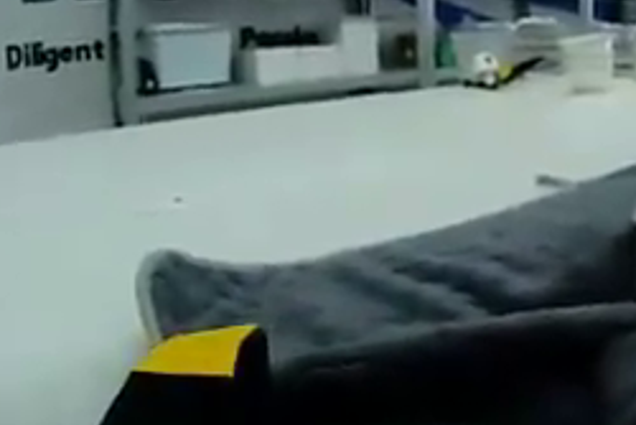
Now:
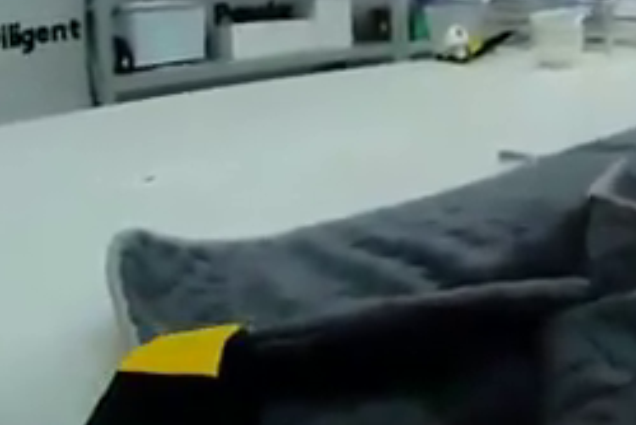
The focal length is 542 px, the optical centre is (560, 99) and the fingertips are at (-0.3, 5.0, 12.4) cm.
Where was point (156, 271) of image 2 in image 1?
[188, 293]
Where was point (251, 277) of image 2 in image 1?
[289, 302]
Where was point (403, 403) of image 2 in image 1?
out of view
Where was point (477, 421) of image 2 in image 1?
out of view
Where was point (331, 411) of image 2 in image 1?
out of view
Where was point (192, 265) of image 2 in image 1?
[226, 289]
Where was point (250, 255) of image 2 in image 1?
[287, 280]
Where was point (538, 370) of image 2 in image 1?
[597, 398]
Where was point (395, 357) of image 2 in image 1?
[447, 386]
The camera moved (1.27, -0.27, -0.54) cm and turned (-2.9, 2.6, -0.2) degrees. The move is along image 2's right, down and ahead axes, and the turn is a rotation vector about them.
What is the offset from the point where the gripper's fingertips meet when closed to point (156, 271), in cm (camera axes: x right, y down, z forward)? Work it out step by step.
Same point in image 1: (188, 293)
Lens distortion: too large to triangulate
Depth ≈ 19.6 cm
Right of the camera ≈ -19.3 cm
Down from the camera ≈ 8.2 cm
Offset = (right, down, depth) − fingertips = (-19.3, 8.2, 19.6) − (-0.3, 5.0, 12.4) = (-19.0, 3.2, 7.2) cm
Would the fingertips close on that exact spot? no
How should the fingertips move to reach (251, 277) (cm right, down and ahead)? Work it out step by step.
Same point in image 1: (289, 302)
Lens distortion: too large to triangulate
Depth ≈ 22.2 cm
Right of the camera ≈ -15.0 cm
Down from the camera ≈ 8.6 cm
Offset = (right, down, depth) − fingertips = (-15.0, 8.6, 22.2) − (-0.3, 5.0, 12.4) = (-14.7, 3.6, 9.8) cm
Would the fingertips close on that exact spot? no
